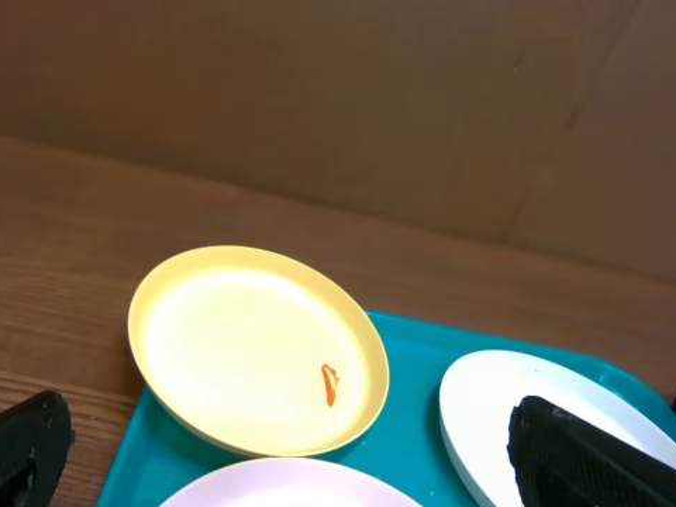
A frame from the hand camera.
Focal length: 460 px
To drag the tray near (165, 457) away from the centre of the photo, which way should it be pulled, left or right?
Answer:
left
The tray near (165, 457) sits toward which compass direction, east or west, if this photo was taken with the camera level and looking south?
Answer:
east
